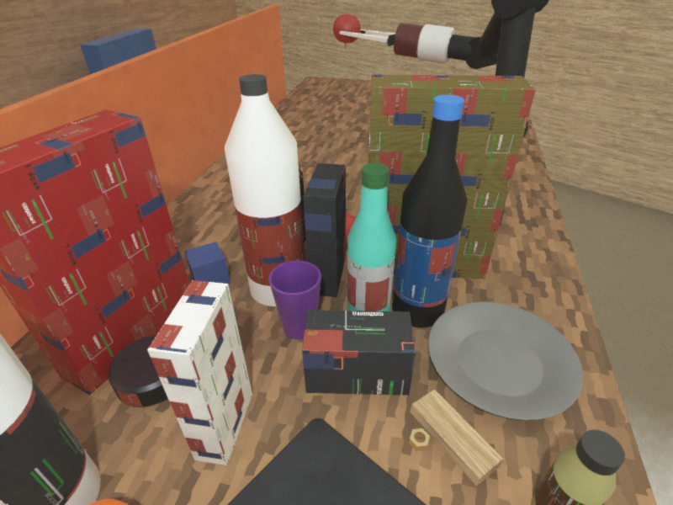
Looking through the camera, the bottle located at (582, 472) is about 331 mm away.
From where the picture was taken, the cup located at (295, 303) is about 521 mm away.
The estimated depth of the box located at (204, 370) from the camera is 362 mm.
